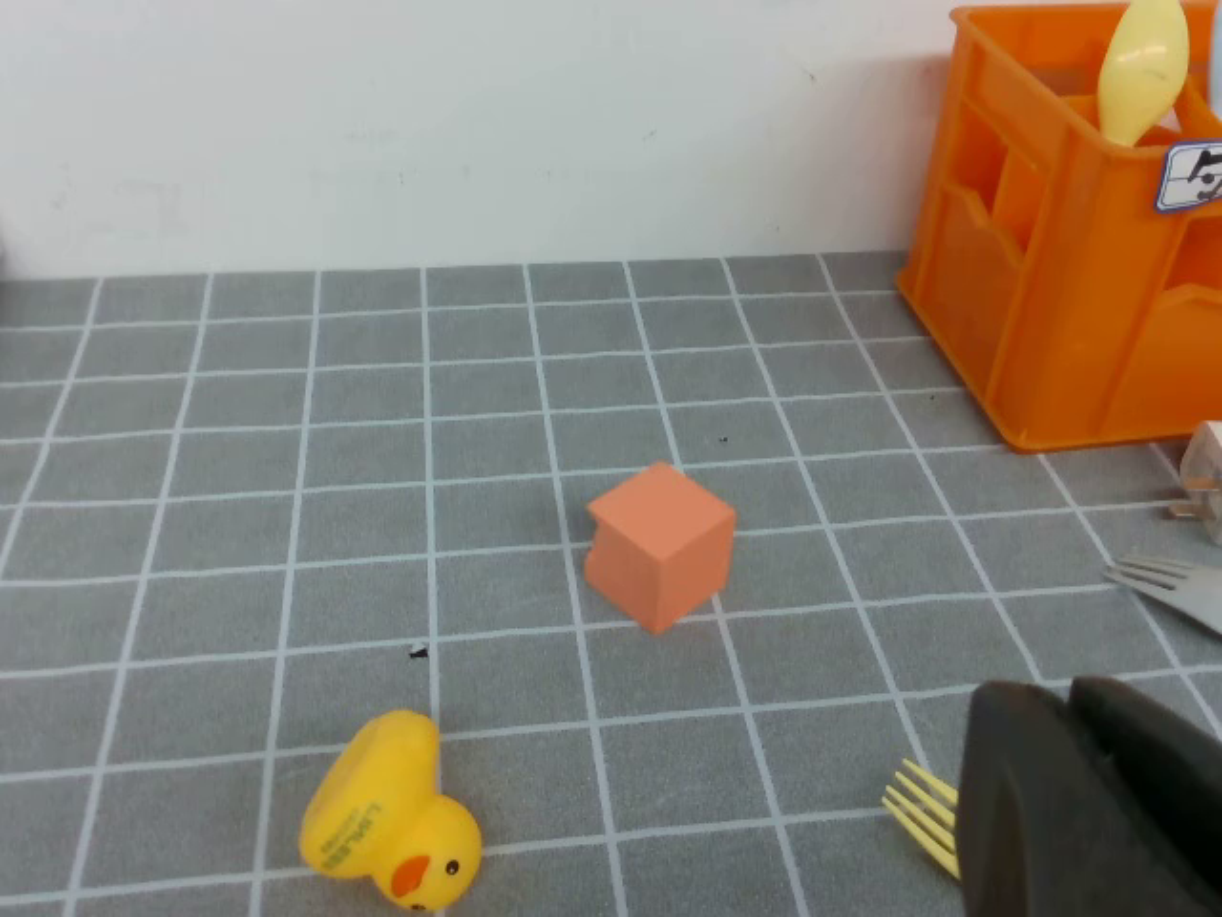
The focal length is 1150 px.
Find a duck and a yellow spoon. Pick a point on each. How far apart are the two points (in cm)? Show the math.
Duck: pixel (388, 839), depth ≈ 30.6 cm
Yellow spoon: pixel (1144, 69), depth ≈ 44.4 cm
Gap in the image plane ≈ 36.4 cm
Depth gap = 44.4 − 30.6 = 13.8 cm
Straight-line distance = √(gap in the image plane² + depth gap²) = √(36.4² + 13.8²) = 38.9 cm
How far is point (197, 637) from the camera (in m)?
0.398
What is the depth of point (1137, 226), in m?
0.410
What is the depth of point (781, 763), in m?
0.366
